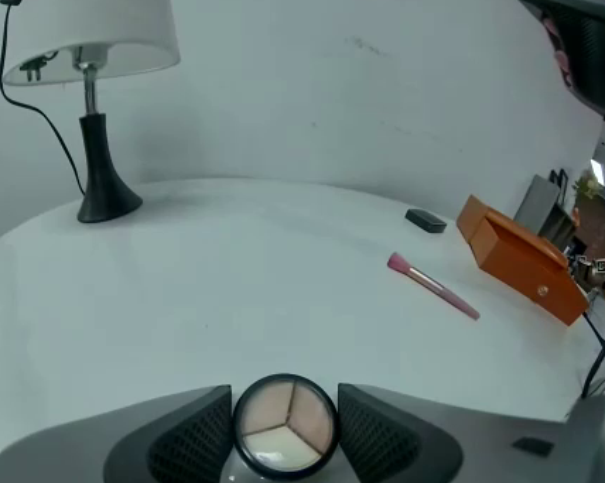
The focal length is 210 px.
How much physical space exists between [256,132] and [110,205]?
289 millimetres

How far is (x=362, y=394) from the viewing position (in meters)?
0.07

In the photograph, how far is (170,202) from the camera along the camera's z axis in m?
0.29

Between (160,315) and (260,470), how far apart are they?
0.387 ft

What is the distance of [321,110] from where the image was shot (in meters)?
0.42

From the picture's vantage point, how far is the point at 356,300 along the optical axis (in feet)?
0.58

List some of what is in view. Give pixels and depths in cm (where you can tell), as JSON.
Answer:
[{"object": "pink brush", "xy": [434, 288], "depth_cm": 20.9}, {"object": "table", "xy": [187, 276], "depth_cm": 16.3}, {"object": "lamp", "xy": [91, 23]}, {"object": "round compact", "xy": [287, 427], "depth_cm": 6.4}, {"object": "orange box", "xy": [525, 257]}]

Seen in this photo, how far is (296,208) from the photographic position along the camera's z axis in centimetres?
33.5

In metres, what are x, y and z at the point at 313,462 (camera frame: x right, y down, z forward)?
(0.006, 0.083, 0.054)

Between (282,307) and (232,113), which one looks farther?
(232,113)

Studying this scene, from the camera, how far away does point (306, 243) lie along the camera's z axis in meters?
0.24

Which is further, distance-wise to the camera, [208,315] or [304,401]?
[208,315]

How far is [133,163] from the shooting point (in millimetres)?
351

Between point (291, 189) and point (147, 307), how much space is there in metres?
0.34

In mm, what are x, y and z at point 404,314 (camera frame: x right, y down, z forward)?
(91, 61, 171)

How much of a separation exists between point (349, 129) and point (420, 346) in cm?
44.7

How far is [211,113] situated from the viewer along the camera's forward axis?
0.36m

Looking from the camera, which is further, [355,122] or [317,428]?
[355,122]
